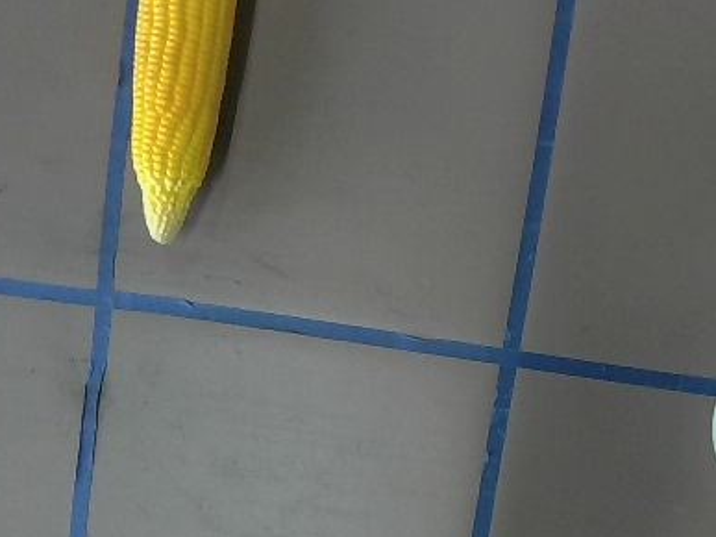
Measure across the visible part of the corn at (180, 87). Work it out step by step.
True size ≈ 4.8 cm
Edge pixels: (132, 82), (223, 93)
Size in the image = √((223 − 132)² + (93 − 82)²) = 92 px
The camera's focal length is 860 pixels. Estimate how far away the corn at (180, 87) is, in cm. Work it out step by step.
Distance from the camera = focal length × true size ÷ size in the image = 860 × 4.8 ÷ 92 = 44.9 cm
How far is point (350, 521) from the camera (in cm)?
50.6
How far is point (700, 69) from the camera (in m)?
0.468
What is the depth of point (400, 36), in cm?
47.7
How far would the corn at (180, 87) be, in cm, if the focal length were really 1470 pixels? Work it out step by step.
Distance from the camera = focal length × true size ÷ size in the image = 1470 × 4.8 ÷ 92 = 76.7 cm
